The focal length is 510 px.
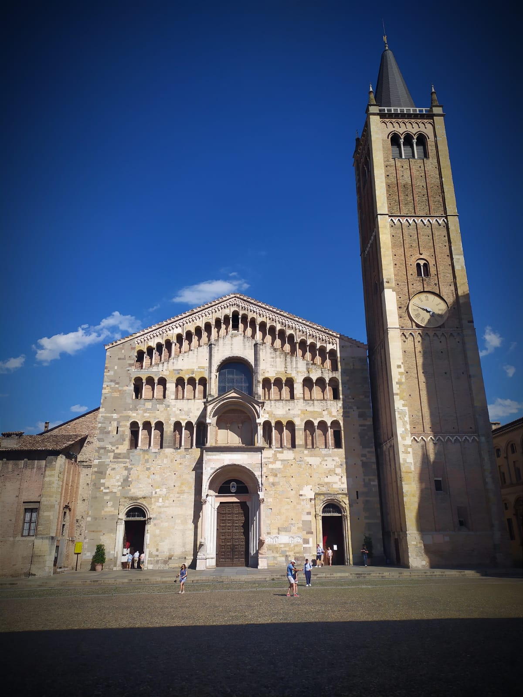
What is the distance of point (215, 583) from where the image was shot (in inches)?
856

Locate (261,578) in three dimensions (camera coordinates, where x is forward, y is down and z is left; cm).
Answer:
(2267, 1025, -1)

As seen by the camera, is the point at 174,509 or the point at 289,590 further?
the point at 174,509

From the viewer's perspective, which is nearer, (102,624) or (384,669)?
(384,669)

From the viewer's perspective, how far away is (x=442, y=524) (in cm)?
2659

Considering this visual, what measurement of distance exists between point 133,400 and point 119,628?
20.7 metres

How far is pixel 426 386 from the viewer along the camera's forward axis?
29156 mm

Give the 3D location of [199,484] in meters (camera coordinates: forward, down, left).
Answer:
(29.59, 7.90, 3.59)

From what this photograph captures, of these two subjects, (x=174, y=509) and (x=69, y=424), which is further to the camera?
(x=69, y=424)

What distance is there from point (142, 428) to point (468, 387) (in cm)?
1932

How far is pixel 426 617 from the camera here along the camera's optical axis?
478 inches

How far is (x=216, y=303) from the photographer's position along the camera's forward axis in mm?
33562

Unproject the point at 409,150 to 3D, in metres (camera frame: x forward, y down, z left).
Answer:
(35.50, -13.80, -10.30)

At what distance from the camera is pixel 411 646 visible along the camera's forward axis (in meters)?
9.20

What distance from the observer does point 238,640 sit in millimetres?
10148

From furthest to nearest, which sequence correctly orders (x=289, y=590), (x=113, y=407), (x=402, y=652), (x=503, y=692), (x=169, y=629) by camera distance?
(x=113, y=407) → (x=289, y=590) → (x=169, y=629) → (x=402, y=652) → (x=503, y=692)

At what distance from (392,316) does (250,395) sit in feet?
32.3

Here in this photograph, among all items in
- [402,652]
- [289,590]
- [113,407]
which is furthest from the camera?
[113,407]

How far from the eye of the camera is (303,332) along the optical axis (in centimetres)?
3306

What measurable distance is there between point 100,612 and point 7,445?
1838cm

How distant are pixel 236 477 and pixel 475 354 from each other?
15788mm

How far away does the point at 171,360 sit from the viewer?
32250mm

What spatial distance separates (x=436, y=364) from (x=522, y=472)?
12002mm
